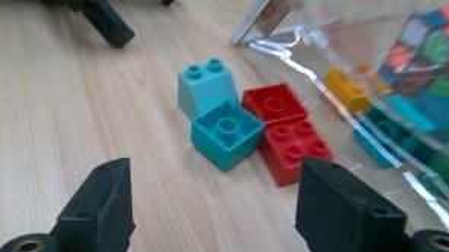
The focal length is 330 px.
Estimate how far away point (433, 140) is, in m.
0.182
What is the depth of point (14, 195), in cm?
18.9
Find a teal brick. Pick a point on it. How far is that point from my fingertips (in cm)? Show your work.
Where the fingertips would meet: pixel (214, 177), depth: about 11.2 cm
Teal brick: pixel (206, 81), depth: about 21.1 cm
Forward = object depth - fingertip depth = 21.1 - 11.2 = 9.9 cm
Right of the fingertips: about 0.3 cm
Down from the fingertips: about -5.6 cm
Total distance = sqrt(forward^2 + right^2 + down^2) = sqrt(9.9^2 + 0.3^2 + (-5.6)^2) = 11.4 cm
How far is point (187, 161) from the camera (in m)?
0.207
